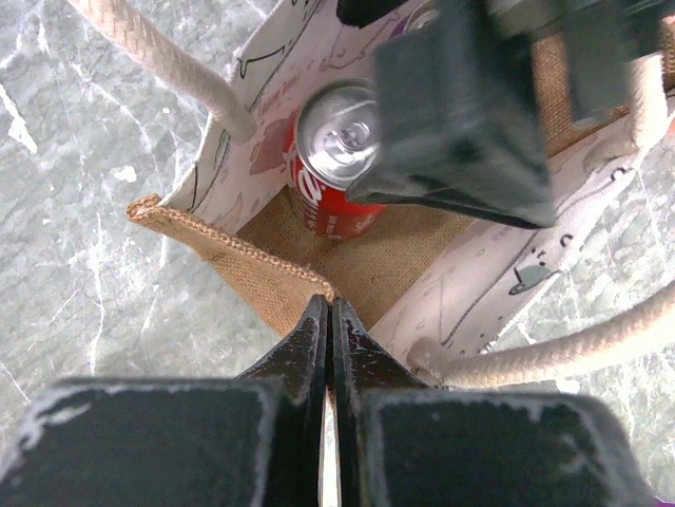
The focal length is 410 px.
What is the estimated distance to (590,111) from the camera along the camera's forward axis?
0.110 m

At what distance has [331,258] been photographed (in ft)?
0.953

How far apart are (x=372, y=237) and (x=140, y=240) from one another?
162mm

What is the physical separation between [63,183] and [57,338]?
10.7cm

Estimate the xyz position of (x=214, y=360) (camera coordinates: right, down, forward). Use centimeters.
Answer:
(-8.4, 7.1, 28.3)

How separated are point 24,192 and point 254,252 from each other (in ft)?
0.786

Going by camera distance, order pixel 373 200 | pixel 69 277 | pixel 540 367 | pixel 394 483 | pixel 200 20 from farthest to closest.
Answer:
pixel 200 20
pixel 69 277
pixel 373 200
pixel 540 367
pixel 394 483

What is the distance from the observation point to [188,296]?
0.285m

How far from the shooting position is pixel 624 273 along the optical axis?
12.25 inches

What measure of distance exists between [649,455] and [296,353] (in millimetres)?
341

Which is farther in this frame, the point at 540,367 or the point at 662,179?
the point at 662,179

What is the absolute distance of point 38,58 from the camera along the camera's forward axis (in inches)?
11.43

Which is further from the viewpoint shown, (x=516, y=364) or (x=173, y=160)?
(x=173, y=160)

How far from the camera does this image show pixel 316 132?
183 millimetres

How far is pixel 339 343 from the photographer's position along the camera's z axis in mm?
102

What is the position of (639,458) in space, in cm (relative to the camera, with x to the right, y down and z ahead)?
(22.3, 14.8, 30.0)

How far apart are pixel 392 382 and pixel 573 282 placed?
0.929 ft

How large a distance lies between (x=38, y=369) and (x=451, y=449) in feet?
1.059

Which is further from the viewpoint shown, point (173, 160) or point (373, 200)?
point (173, 160)

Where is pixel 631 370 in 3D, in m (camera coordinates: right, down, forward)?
(0.220, 0.085, 0.305)

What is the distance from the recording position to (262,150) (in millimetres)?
212

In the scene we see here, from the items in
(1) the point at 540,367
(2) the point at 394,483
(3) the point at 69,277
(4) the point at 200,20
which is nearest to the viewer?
(2) the point at 394,483

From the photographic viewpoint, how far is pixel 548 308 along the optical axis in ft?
0.997
